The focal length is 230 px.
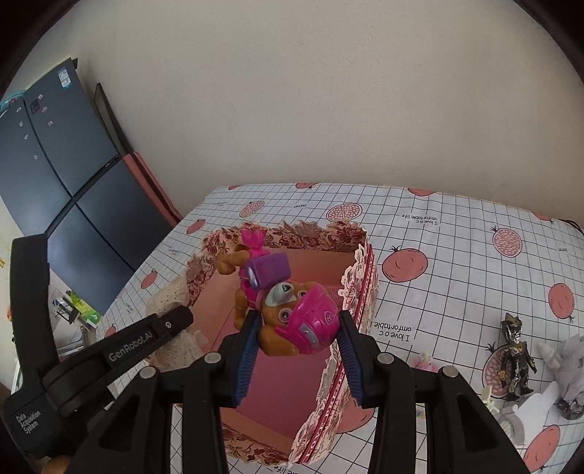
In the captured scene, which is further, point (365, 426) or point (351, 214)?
point (351, 214)

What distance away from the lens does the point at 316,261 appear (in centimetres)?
29.8

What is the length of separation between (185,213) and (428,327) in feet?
5.155

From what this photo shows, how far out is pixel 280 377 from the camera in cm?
25.5

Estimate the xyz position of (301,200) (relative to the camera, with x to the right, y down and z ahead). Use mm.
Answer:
(13, -134, 520)

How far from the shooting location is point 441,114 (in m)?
0.305

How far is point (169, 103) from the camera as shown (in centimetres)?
65.2

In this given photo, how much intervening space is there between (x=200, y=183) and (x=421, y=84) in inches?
40.12

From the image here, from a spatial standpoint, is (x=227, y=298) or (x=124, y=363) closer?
(x=124, y=363)

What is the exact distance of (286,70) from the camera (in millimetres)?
394

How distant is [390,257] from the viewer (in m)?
0.327

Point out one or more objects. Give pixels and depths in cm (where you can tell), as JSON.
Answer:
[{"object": "purple backpack", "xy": [269, 270], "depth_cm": 11.4}, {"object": "dark blue refrigerator", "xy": [54, 153]}, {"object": "grey-white crumpled toy", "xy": [563, 368]}, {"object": "small dark armoured figurine", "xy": [515, 350]}]

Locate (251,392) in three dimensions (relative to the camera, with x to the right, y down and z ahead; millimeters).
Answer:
(-58, 176, 251)

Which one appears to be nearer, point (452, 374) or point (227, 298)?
point (452, 374)

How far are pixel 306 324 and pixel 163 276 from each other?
553 mm

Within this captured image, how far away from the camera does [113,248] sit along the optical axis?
108.1 centimetres

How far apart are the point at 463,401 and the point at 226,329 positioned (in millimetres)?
342

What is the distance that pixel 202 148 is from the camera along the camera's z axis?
2.587 feet
